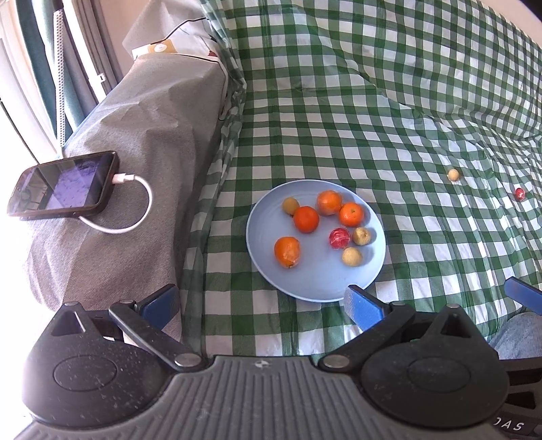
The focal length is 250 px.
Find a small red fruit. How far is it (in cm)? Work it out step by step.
Location: (339, 237)
Endpoints: (339, 227), (339, 248)
Apparent size = 248 − 227 = 21 px
Physical size ≈ 2.8 cm
Depth = focal length × physical size ÷ apparent size = 250 × 2.8 ÷ 21 = 33.3 cm
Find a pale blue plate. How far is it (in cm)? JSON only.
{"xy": [320, 278], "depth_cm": 31.5}
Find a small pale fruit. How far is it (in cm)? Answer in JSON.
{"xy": [352, 259], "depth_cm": 31.3}
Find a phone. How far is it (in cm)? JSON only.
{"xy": [72, 187], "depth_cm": 19.5}
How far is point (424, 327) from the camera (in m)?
0.073
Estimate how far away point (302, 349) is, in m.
0.269
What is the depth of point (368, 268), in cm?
31.4
